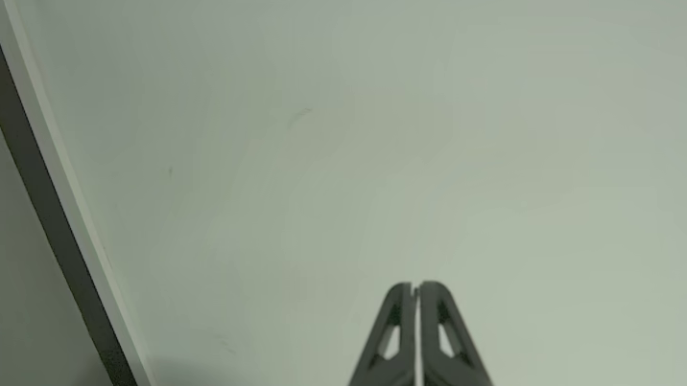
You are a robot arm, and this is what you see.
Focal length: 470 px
**Question:** Report the depth value at the point at (340, 97).
**Answer:** about 56.9 centimetres

**Question:** Tell me how far into the scene the point at (551, 113) sits, measured from the camera.
**Answer:** about 54.2 centimetres

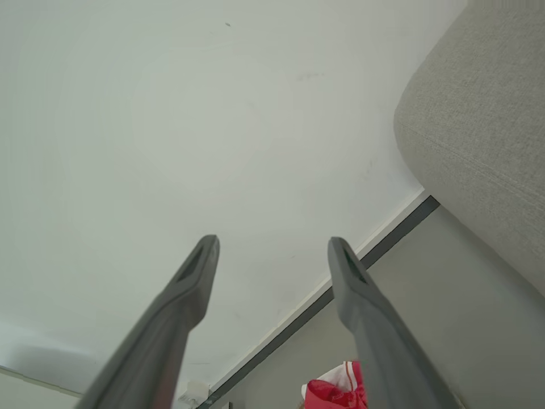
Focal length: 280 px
**Question:** Report the depth value at the point at (476, 220).
**Answer:** about 28.4 centimetres

**Question:** Tell me how far into the scene the seat at (527, 130) sits, measured from the camera.
**Answer:** about 20.6 centimetres

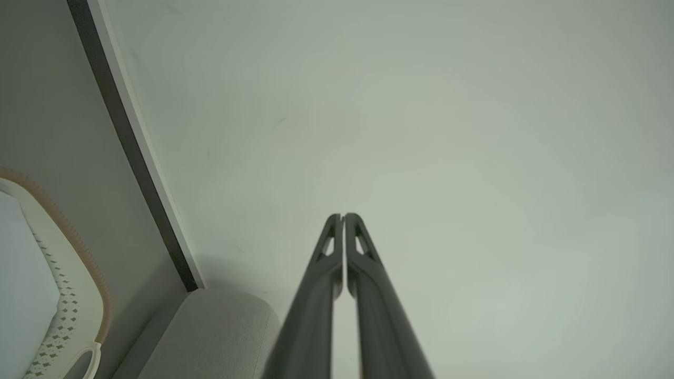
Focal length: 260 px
**Question:** Report the depth value at the point at (408, 252).
**Answer:** about 74.2 centimetres

**Question:** Tell me how far into the scene the bare white wall at (447, 132) sits, measured from the camera.
**Answer:** about 56.4 centimetres

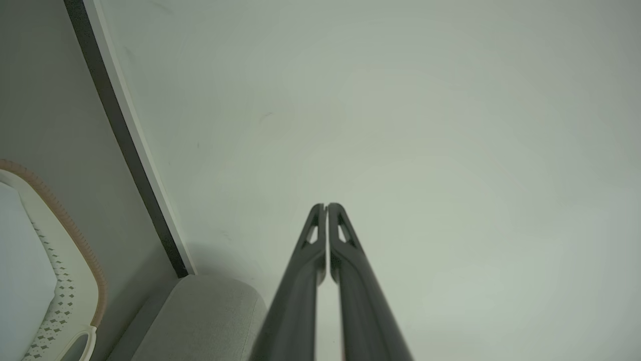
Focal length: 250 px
**Question:** Report the depth value at the basket at (65, 280).
**Answer:** about 37.2 centimetres

**Question:** Tell me how far into the scene the point at (507, 77) sits, measured from the camera.
**Answer:** about 50.5 centimetres

